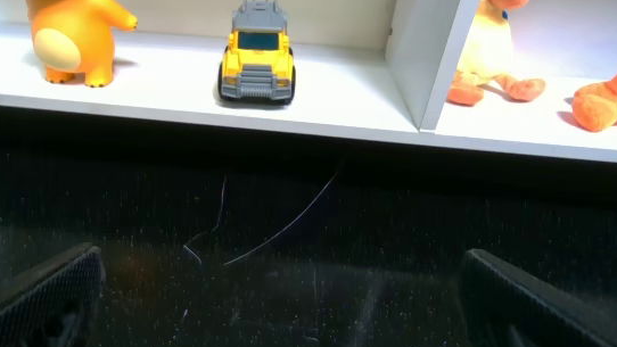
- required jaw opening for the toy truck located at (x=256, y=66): 5.3 centimetres
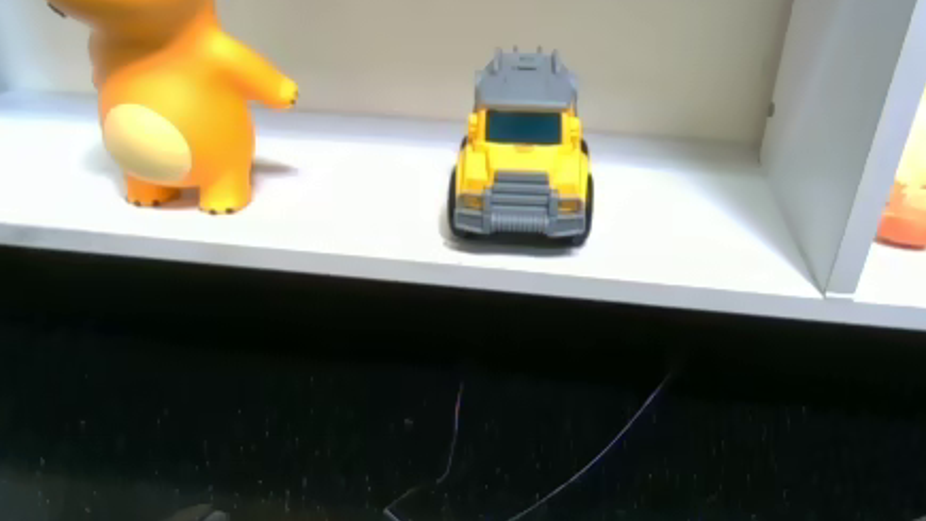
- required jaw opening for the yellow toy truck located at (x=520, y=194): 5.3 centimetres
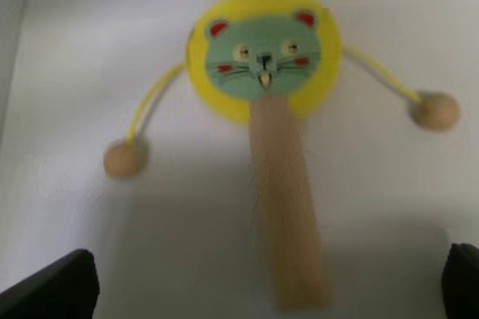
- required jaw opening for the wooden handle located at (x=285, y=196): 1.5 centimetres
